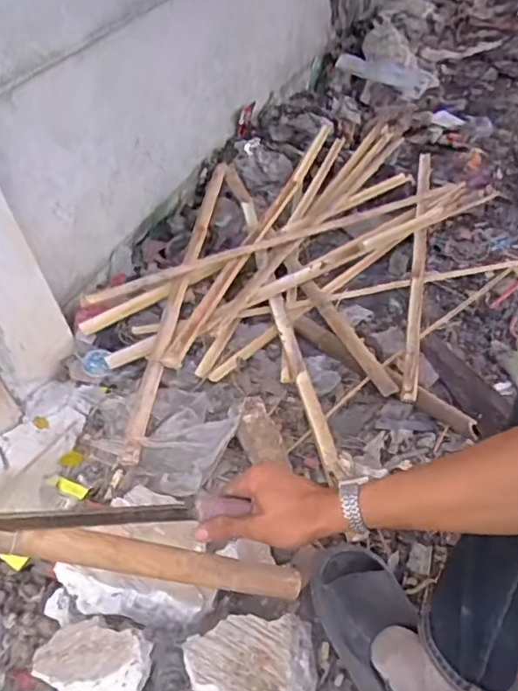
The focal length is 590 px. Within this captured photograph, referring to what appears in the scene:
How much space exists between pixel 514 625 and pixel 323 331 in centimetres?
67.8

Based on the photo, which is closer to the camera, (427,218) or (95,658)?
(95,658)

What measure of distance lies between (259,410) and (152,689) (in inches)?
17.16

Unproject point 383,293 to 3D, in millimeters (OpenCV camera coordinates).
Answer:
(262, -107, 1231)

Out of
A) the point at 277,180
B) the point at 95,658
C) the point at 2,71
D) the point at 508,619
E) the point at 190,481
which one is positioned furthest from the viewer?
the point at 277,180

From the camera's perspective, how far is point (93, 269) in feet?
4.237

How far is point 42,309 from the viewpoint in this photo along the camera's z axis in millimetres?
1100

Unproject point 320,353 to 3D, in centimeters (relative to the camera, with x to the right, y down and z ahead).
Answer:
(12.0, 1.8, 113.0)

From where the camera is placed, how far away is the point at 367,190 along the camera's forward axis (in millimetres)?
1467

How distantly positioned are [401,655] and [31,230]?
95.1 centimetres

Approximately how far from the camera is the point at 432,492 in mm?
492

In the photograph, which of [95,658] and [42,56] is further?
[42,56]

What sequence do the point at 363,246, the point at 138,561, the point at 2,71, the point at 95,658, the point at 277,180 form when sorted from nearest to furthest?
the point at 138,561 → the point at 95,658 → the point at 2,71 → the point at 363,246 → the point at 277,180

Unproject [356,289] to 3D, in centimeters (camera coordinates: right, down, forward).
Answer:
(20.6, -11.4, 123.5)

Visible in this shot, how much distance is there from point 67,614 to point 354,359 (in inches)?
24.57

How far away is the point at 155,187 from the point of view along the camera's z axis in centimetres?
145.3

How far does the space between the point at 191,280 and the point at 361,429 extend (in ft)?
1.653

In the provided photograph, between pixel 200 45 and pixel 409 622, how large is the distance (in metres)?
1.304

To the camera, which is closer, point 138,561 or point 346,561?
point 138,561

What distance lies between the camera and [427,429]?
0.963m

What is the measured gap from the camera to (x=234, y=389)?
1093mm

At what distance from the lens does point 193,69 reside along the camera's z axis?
4.727 feet

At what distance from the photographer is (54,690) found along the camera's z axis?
76.4cm
